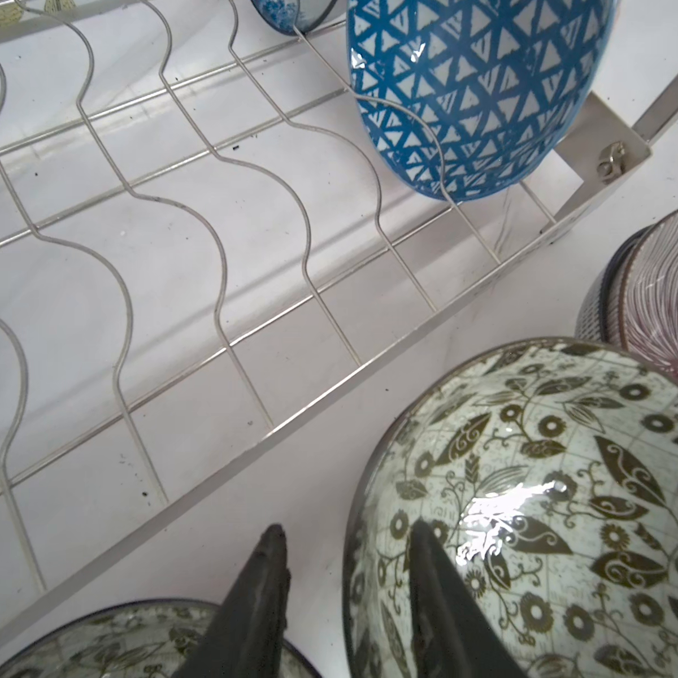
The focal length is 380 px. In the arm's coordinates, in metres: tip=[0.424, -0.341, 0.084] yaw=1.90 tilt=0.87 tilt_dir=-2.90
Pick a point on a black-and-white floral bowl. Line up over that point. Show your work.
Black-and-white floral bowl: at (576, 499)
Where the gripper would land: (347, 549)
Gap right in the image ≈ 0.088 m
Gap up in the image ≈ 0.010 m
Image right, in the arm's axes = (cos(yaw), sin(yaw)) = (cos(1.90), sin(1.90)) = (-0.323, 0.946)
Image up, in the arm's axes = (-sin(yaw), cos(yaw)) = (-0.946, -0.323)
Move = gap right · image right + gap up · image up = 0.088 · (-0.323, 0.946) + 0.010 · (-0.946, -0.323) = (-0.038, 0.080) m
Target = tip + move = (0.424, -0.341) + (-0.038, 0.080) = (0.386, -0.261) m
Distance to move = √((-0.038)² + 0.080²) = 0.089 m
Lined up before the move (within 0.02 m)? 0.089 ≥ 0.02, so no
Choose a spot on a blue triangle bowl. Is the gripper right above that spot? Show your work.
Blue triangle bowl: at (476, 88)
Where the gripper would land: (347, 549)
Gap right in the image ≈ 0.052 m
Gap up in the image ≈ 0.151 m
Image right, in the arm's axes = (cos(yaw), sin(yaw)) = (cos(1.90), sin(1.90)) = (-0.323, 0.946)
Image up, in the arm's axes = (-sin(yaw), cos(yaw)) = (-0.946, -0.323)
Move = gap right · image right + gap up · image up = 0.052 · (-0.323, 0.946) + 0.151 · (-0.946, -0.323) = (-0.160, 0.000) m
Target = tip + move = (0.424, -0.341) + (-0.160, 0.000) = (0.264, -0.341) m
Distance to move = √((-0.160)² + 0.000²) = 0.160 m
Lined up (within 0.02 m)? 0.160 ≥ 0.02, so no
